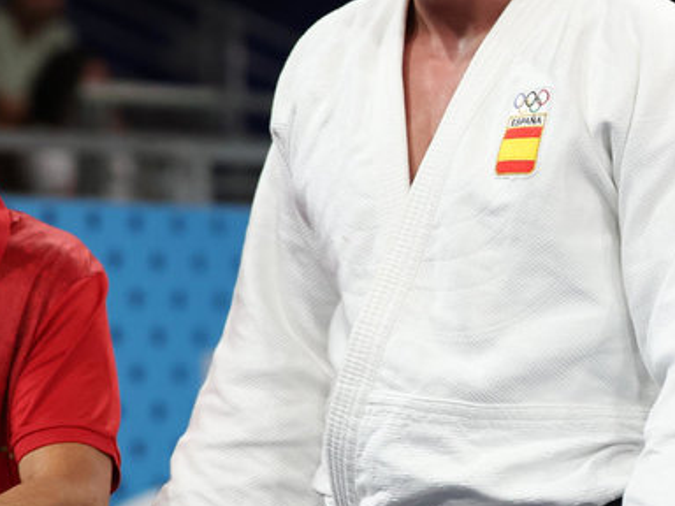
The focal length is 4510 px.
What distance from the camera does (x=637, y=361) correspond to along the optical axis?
4.90m

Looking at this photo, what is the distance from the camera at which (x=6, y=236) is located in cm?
576

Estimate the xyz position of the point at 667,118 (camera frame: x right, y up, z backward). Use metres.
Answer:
(0.35, 0.14, -4.81)

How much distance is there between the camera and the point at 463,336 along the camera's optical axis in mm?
4905

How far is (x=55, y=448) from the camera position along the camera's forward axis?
17.7ft

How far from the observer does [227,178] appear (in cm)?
1655

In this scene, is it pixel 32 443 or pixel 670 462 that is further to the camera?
pixel 32 443

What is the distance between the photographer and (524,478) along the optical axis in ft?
15.8

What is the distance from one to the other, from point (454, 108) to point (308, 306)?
0.52 m

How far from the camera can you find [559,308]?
4864 mm

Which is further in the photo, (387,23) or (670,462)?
(387,23)

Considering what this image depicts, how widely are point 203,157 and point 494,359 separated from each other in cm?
870

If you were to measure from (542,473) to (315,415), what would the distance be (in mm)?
676

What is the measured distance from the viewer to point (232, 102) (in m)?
18.5

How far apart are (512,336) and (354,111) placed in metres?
0.49

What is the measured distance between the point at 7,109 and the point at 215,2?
30.9ft

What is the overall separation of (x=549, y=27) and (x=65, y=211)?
6.22 meters

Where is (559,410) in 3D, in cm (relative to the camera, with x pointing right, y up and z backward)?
(24, -17, -485)

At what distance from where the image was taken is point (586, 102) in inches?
193

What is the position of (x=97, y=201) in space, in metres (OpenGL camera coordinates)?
(-0.61, 0.13, -11.45)
